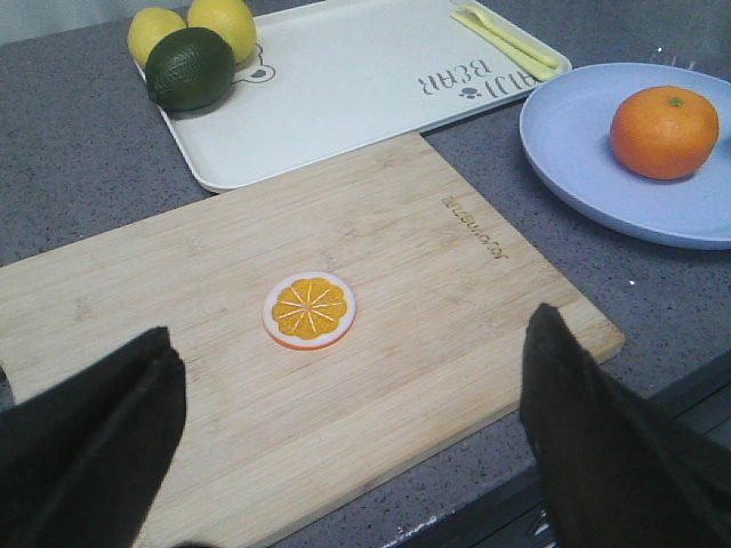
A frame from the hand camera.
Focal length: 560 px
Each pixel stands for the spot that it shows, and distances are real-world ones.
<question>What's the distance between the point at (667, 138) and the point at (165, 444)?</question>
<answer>Somewhere around 41.5 cm.</answer>
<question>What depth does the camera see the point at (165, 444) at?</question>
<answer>10.0 cm from the camera.</answer>
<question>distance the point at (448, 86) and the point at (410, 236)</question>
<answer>Estimated: 22.4 cm.</answer>
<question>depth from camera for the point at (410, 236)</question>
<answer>Approximately 39.2 cm.</answer>
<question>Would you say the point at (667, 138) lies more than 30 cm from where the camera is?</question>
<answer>Yes</answer>
